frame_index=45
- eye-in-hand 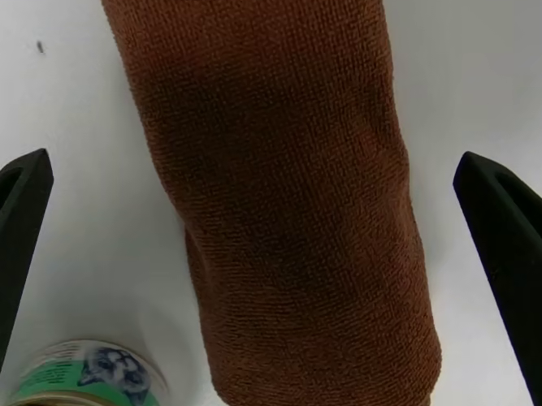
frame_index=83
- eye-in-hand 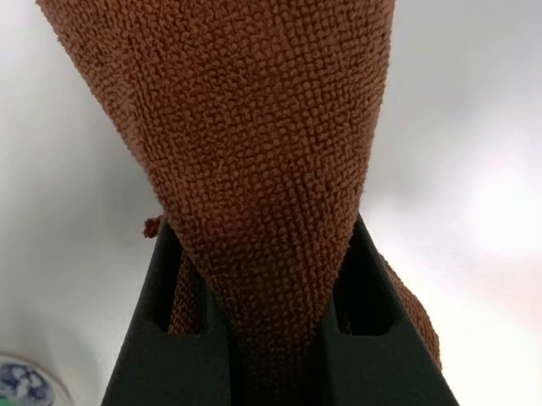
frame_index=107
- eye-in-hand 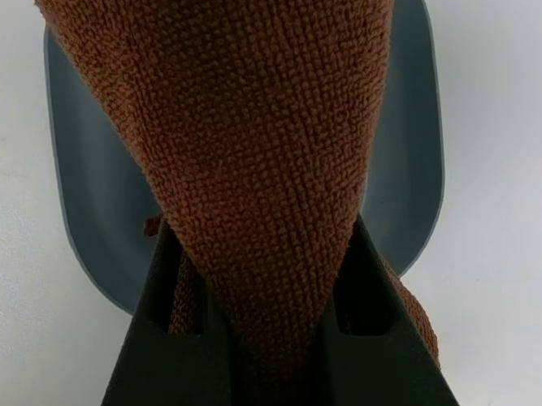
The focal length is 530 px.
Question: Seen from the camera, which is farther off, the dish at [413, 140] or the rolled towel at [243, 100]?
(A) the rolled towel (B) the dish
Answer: (B) the dish

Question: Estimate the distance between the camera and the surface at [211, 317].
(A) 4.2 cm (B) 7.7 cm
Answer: (B) 7.7 cm

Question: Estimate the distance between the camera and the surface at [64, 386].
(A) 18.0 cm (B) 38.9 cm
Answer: (A) 18.0 cm

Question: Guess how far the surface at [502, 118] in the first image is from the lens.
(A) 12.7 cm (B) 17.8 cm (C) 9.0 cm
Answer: (B) 17.8 cm

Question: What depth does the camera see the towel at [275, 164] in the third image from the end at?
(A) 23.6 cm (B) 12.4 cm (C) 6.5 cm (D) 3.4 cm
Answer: (B) 12.4 cm

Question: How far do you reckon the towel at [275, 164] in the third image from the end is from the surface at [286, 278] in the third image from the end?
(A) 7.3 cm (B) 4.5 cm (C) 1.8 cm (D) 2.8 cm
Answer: (D) 2.8 cm

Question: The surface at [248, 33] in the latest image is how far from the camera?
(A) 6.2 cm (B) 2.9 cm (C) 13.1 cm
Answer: (A) 6.2 cm

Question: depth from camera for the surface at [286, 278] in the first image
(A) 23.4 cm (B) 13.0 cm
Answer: (B) 13.0 cm

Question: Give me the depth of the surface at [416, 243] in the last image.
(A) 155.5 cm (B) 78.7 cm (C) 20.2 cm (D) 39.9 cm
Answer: (C) 20.2 cm

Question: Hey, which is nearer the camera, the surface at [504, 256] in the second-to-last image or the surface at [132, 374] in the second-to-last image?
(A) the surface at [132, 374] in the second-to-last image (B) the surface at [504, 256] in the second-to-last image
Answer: (A) the surface at [132, 374] in the second-to-last image

